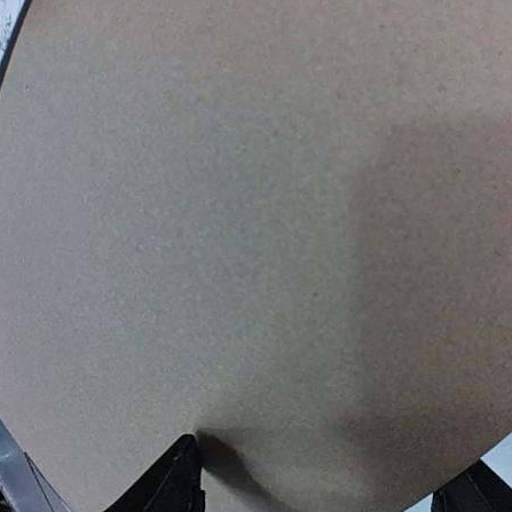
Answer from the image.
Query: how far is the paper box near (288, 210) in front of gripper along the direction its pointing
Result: 10 millimeters.
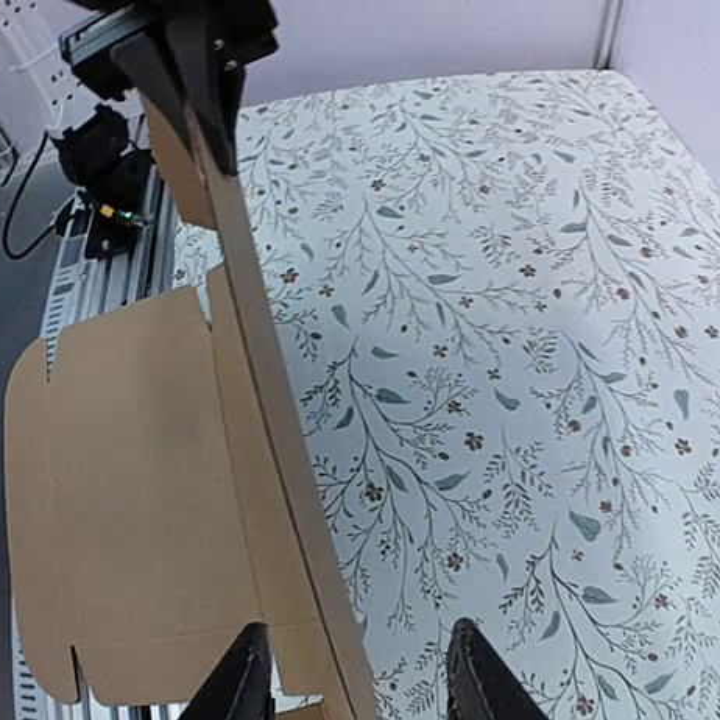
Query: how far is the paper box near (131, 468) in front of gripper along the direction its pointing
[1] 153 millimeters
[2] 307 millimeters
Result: 2
